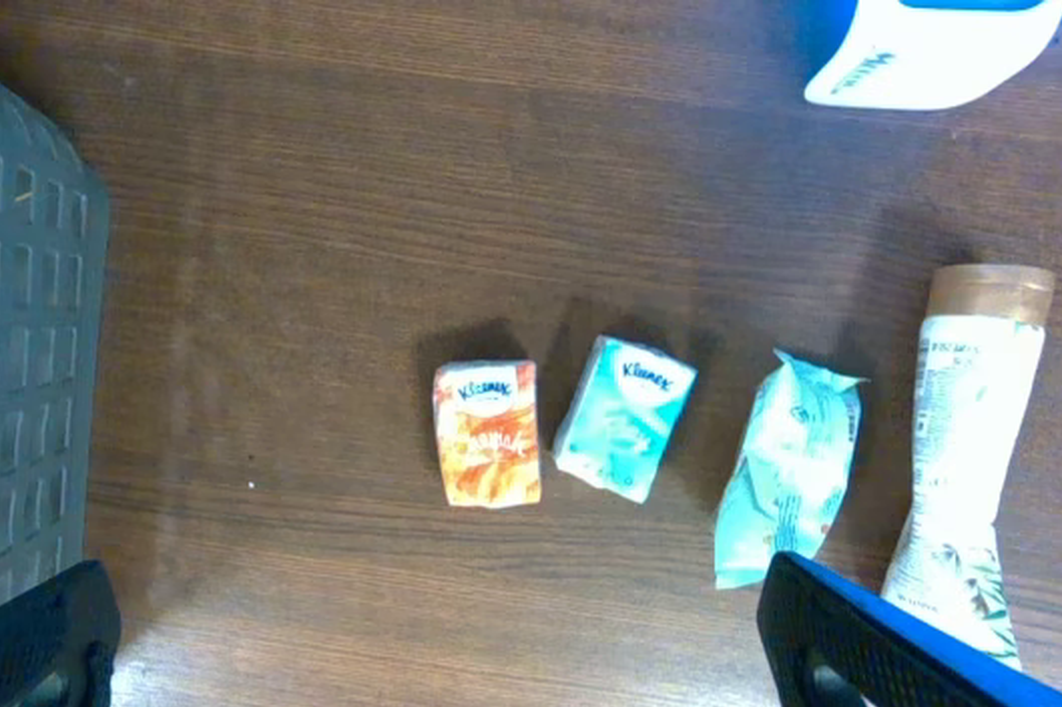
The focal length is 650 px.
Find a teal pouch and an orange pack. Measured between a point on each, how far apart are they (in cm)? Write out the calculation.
Teal pouch: pixel (787, 485), depth ~ 32.4 cm
Orange pack: pixel (484, 390), depth ~ 34.4 cm
Difference across the image ~ 15.8 cm
Depth difference = 34.4 - 32.4 = 2.0 cm
Total distance = sqrt(difference across the image**2 + depth difference**2) = sqrt(15.8**2 + 2.0**2) = 15.9 cm
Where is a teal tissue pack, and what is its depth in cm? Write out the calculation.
Location: (635, 384)
Edge pixels: (595, 484), (649, 348)
Size in the image = sqrt((649 - 595)**2 + (484 - 348)**2) = 146 px
Physical size ~ 7.7 cm
Depth = focal length * physical size / size in the image = 650 * 7.7 / 146 = 34.3 cm
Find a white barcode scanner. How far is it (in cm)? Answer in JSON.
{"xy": [930, 53], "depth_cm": 30.0}
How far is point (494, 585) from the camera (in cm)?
37.7
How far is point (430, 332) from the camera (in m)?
0.371
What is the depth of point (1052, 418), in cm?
35.8
